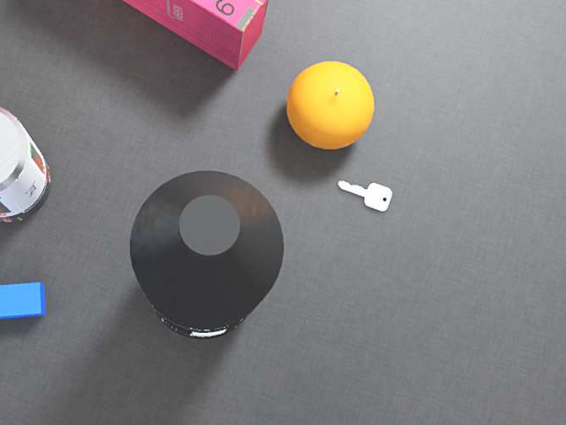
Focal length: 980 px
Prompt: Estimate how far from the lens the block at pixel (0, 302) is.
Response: 74.7 centimetres

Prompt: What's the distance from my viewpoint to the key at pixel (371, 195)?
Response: 80.8 centimetres

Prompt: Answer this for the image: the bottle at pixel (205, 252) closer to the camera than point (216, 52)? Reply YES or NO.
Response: YES

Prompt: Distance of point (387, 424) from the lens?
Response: 78.2 centimetres

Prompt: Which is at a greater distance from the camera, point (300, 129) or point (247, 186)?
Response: point (300, 129)

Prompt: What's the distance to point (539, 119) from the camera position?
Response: 83.6 centimetres

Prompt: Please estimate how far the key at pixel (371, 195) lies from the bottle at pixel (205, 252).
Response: 34.9 centimetres

